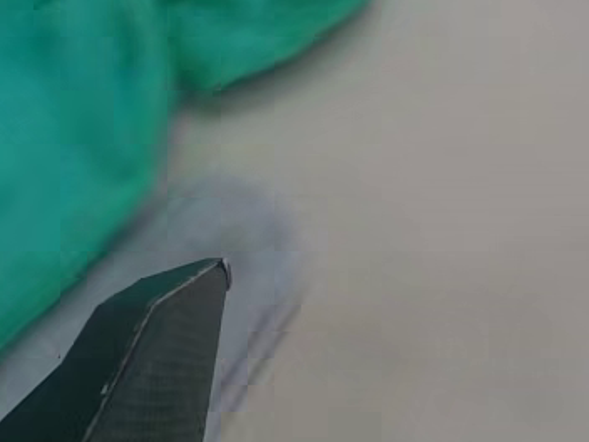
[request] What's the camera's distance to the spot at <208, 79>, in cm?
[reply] 23.7 cm.
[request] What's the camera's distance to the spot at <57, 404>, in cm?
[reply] 6.6 cm.
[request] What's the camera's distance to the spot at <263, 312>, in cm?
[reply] 17.9 cm.
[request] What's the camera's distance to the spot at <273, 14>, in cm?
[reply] 25.6 cm.
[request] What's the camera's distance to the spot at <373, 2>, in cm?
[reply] 29.0 cm.
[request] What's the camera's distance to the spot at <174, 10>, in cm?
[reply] 25.2 cm.
